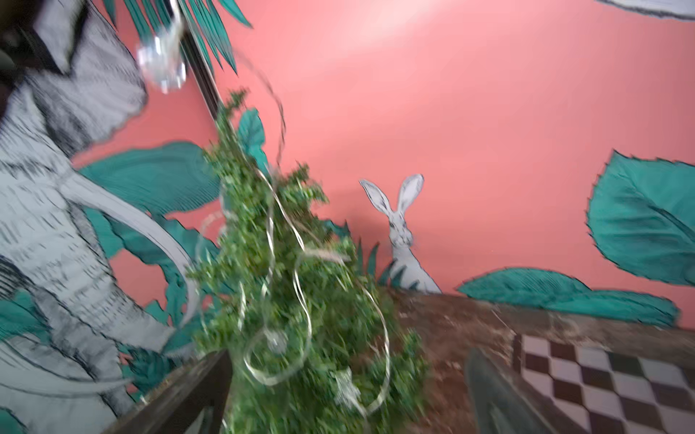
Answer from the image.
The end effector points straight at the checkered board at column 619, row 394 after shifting 345 mm to the right and 228 mm down.
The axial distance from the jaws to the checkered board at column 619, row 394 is 124 mm.
